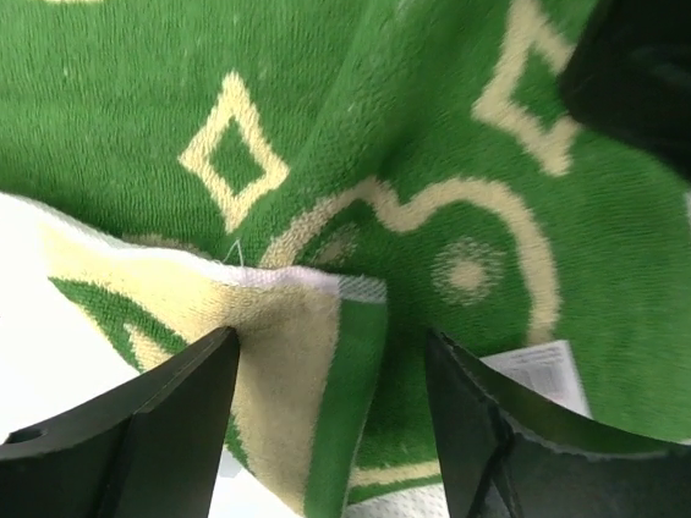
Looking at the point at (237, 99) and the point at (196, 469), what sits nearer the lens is the point at (196, 469).
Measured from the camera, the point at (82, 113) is 152 millimeters away.
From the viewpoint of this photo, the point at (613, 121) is 102 millimeters away.
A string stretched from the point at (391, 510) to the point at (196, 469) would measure 100 millimeters.
